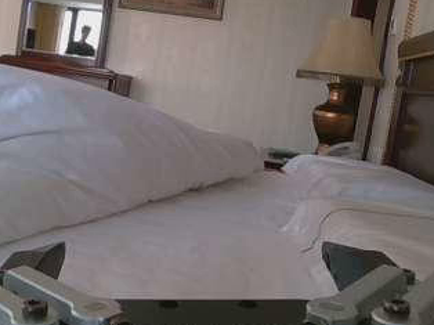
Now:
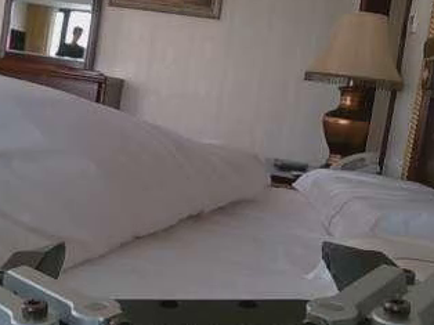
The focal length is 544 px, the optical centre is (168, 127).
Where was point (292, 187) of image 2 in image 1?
[281, 170]
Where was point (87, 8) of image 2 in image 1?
[96, 8]
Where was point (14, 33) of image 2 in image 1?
[28, 32]
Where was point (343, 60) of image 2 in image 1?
[331, 59]
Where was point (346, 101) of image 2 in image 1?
[333, 96]
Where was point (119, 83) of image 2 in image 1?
[128, 80]
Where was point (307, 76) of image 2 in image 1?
[299, 74]
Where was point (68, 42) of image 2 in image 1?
[76, 40]
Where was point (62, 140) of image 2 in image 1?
[98, 122]
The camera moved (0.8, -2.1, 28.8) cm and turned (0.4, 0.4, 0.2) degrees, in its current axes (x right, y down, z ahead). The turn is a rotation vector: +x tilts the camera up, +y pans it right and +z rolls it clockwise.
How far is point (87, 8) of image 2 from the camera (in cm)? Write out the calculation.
Match in image 1: (96, 8)
Lens distortion: small
Without the rotation = (96, 8) rotated by (-0.4, -0.4, -0.2) degrees = (92, 12)
Parallax in x = 92 - 87 = 5 px, too small to triangulate
Depth by eye ~ 385.1 cm
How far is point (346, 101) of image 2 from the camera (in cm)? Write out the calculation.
Match in image 1: (333, 96)
Lens distortion: small
Without the rotation = (333, 96) rotated by (-0.4, -0.4, -0.2) degrees = (329, 99)
Parallax in x = 329 - 346 = -17 px
Pixels from centre = 329 - 168 = 161 px
Depth = (focal length * move right - pixels from centre * move ahead) / parallax = (544 * 0.8 - 161 * 28.8) / (-17) = (435.2 - 4636.8) / (-17) = -4201.6 / (-17) = 247.2 cm
